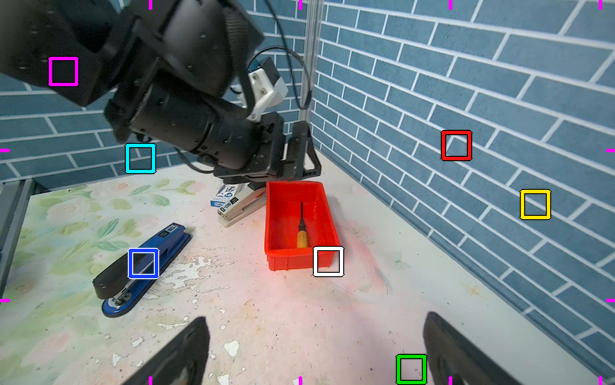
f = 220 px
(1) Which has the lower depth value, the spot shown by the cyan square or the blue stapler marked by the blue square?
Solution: Looks like the blue stapler marked by the blue square.
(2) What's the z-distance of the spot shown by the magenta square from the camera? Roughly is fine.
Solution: It's about 13 centimeters away.
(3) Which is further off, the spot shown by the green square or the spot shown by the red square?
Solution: It's the spot shown by the red square.
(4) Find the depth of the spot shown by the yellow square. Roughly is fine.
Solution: Depth: 37 centimeters.
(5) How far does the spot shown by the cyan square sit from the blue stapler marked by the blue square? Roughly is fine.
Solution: Roughly 39 centimeters in a straight line.
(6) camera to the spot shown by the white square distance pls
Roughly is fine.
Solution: I'd say 41 centimeters.
